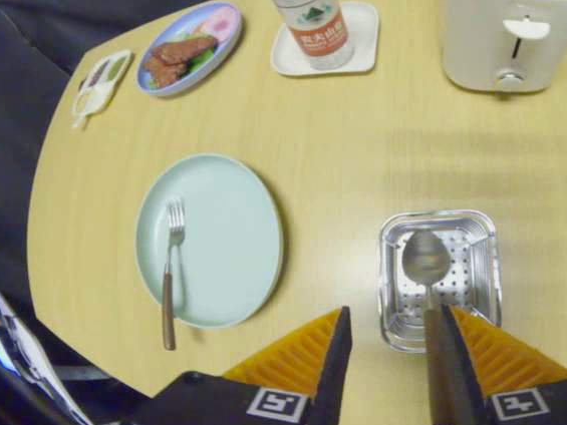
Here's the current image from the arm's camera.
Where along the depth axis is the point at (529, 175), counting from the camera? The camera is 241 millimetres from the point at (529, 175).
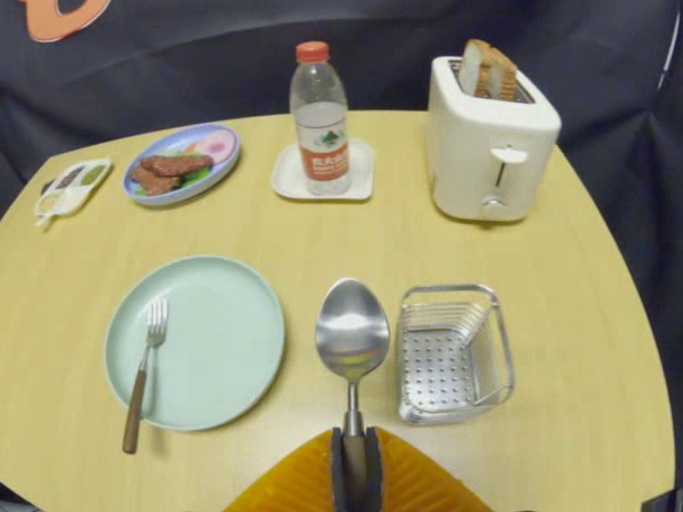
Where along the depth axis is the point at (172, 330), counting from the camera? The camera is 351 millimetres from the point at (172, 330).
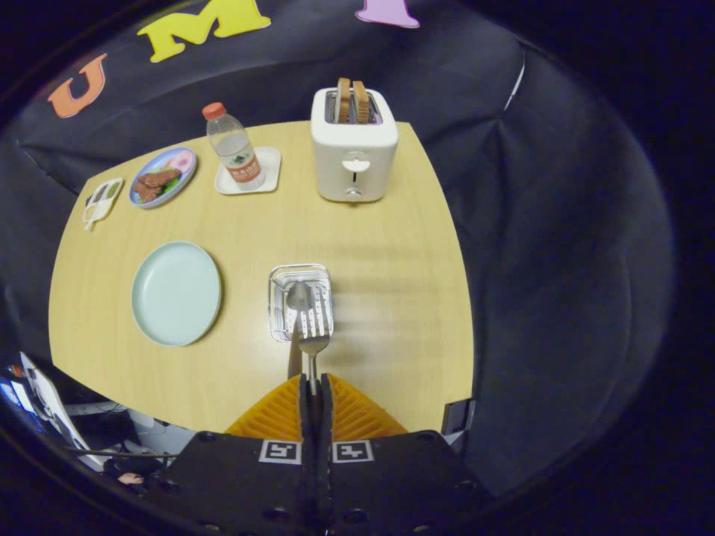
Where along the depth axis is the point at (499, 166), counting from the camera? The camera is 612 millimetres from the point at (499, 166).
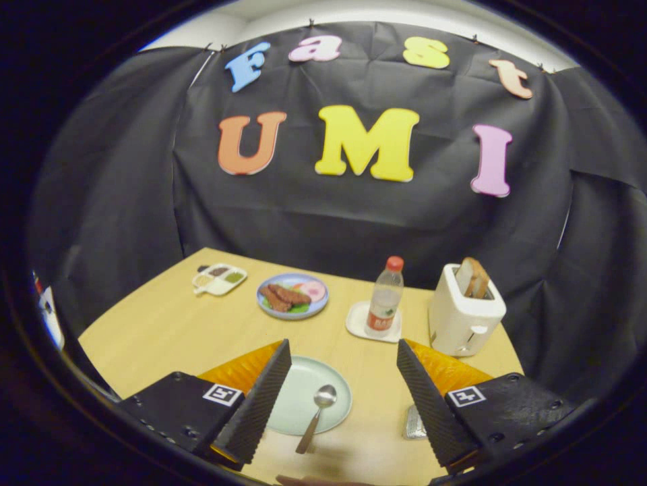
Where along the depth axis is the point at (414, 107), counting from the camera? The camera is 527 millimetres from the point at (414, 107).
